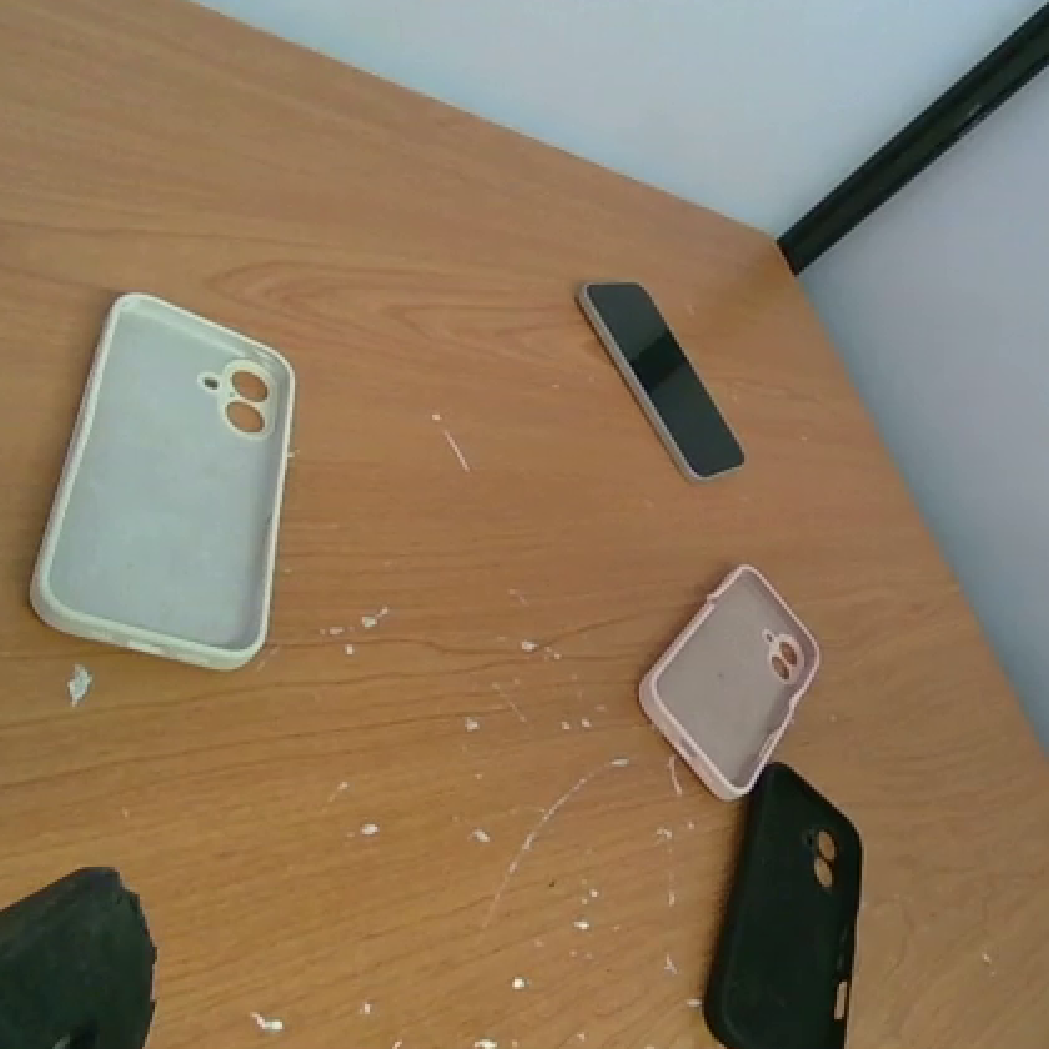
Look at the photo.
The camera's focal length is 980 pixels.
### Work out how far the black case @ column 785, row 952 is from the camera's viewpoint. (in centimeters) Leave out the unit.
45.4

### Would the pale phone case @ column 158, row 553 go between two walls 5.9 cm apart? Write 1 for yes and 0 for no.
0

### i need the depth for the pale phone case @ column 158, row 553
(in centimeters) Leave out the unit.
34.4

